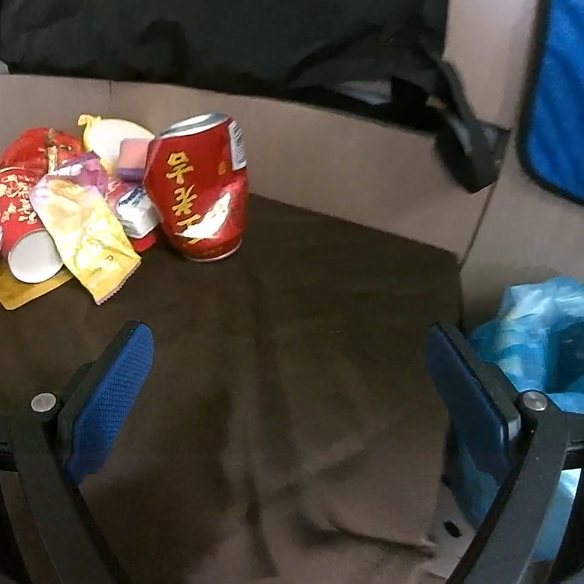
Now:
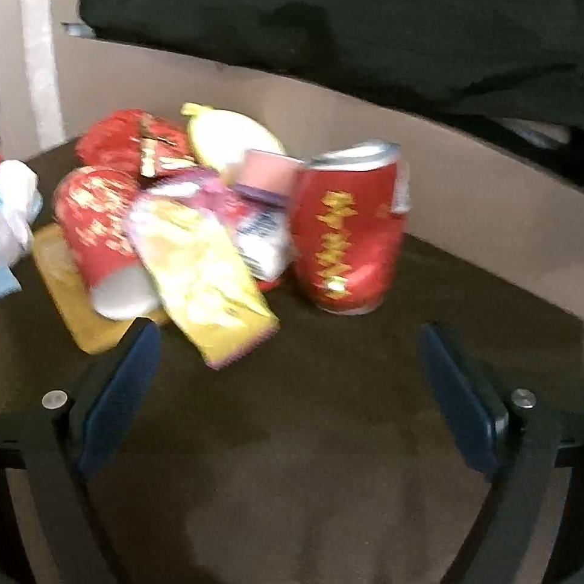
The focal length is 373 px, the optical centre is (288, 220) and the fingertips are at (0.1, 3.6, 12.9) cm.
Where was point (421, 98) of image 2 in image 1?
[262, 80]
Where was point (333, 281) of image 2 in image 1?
[188, 228]
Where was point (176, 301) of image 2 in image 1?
[68, 253]
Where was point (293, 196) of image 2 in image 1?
[148, 163]
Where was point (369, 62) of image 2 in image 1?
[220, 58]
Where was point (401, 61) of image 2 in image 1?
[243, 53]
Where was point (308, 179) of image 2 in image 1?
[156, 147]
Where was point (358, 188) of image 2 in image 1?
[196, 149]
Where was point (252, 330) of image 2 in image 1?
[124, 270]
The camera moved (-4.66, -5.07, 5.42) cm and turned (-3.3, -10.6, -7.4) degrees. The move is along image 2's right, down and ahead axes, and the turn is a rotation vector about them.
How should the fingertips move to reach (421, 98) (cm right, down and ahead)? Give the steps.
In image 1: (262, 80)
Lens distortion: too large to triangulate
Depth by eye ≈ 25.8 cm
Right of the camera ≈ 10.1 cm
Down from the camera ≈ -9.3 cm
From the fingertips = (right, down, depth) - fingertips = (10.1, -9.3, 25.8) - (0.1, 3.6, 12.9) = (10.0, -12.9, 12.9) cm
Between the fingers? no
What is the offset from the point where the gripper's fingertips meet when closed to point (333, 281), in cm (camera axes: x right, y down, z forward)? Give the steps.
In image 1: (188, 228)
Lens distortion: small
Corrected for the turn = (188, 228) rotated by (3.3, 10.6, 7.4) degrees = (260, 198)
Parallax in y = 198 - 281 = -83 px
Pixels from centre = 198 - 220 = -22 px
Depth = (focal length * move down - pixels from centre * move ahead) / parallax = (373 * (-5.07) - (-22) * 5.42) / (-83) = (-1891.11 - (-119.24)) / (-83) = -1771.87 / (-83) = 21.3 cm
Right of the camera = (x - centre x) * depth / focal length = (333 - 288) * 21.3 / 373 = 2.6 cm
Down from the camera = (y - centre y) * depth / focal length = (281 - 220) * 21.3 / 373 = 3.5 cm
From the fingertips = (right, down, depth) - fingertips = (2.6, 3.5, 21.3) - (0.1, 3.6, 12.9) = (2.5, -0.1, 8.4) cm
Between the fingers? no
